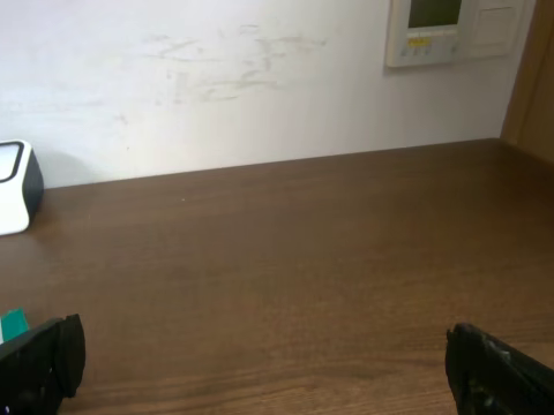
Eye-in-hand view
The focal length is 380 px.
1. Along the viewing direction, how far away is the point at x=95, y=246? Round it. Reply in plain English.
Around 17 in.
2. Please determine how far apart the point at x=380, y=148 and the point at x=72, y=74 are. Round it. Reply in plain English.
Straight line: 20 in.
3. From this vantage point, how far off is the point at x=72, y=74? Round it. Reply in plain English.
Roughly 20 in.
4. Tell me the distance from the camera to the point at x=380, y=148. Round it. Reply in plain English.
Roughly 26 in.
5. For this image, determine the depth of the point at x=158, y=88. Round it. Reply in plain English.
21 in or so.
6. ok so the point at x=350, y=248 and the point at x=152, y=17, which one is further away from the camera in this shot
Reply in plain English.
The point at x=152, y=17, by depth.
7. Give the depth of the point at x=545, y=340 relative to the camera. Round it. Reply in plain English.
12 in from the camera.
